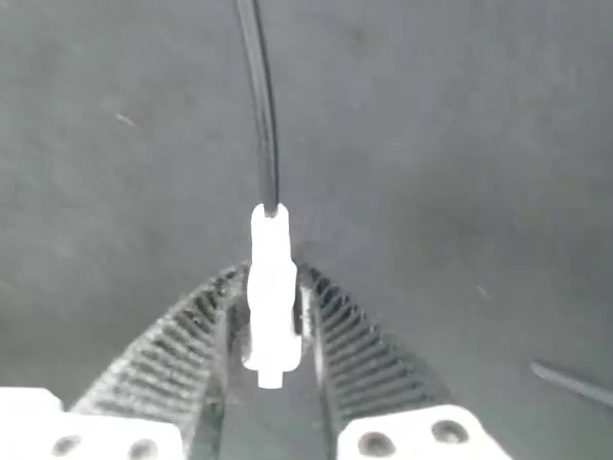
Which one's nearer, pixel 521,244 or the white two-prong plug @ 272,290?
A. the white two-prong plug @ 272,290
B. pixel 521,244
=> A
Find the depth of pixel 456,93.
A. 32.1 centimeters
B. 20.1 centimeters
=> B
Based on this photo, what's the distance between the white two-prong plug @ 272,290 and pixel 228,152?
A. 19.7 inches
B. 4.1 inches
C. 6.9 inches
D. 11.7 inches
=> B
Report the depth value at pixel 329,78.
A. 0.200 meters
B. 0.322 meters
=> A
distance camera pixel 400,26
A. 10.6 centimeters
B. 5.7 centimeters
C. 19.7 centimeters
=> C
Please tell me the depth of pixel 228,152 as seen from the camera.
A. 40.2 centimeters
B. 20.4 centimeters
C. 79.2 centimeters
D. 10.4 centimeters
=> B
